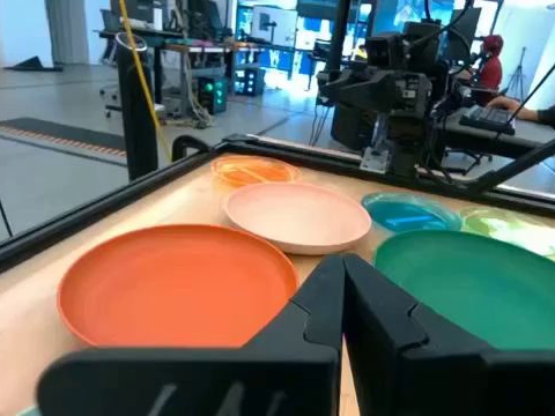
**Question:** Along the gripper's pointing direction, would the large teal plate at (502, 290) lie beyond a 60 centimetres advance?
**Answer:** nope

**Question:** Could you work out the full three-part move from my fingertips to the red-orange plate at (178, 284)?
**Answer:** 13.4 centimetres to the left; 13.4 centimetres down; 21.8 centimetres forward

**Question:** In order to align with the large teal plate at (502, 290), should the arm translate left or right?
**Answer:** right

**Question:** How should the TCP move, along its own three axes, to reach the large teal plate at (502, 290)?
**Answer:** 21.4 centimetres to the right; 17.5 centimetres down; 27.4 centimetres forward

